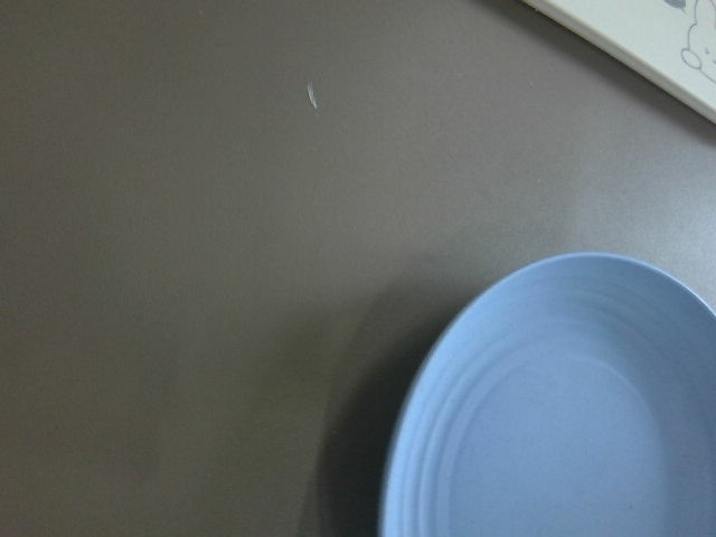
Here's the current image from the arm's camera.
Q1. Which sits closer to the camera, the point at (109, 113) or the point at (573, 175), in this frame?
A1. The point at (109, 113)

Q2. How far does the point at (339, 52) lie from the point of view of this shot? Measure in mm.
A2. 242 millimetres

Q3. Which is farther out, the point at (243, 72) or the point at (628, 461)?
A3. The point at (628, 461)

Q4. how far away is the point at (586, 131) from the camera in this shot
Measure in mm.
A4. 296 millimetres

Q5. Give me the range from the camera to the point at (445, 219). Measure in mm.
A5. 250 millimetres

